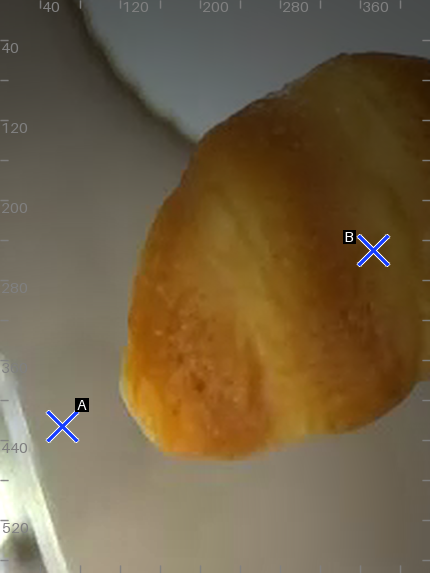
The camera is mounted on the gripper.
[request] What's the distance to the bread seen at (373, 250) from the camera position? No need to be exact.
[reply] About 10 centimetres
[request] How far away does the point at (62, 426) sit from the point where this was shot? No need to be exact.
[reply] About 31 centimetres
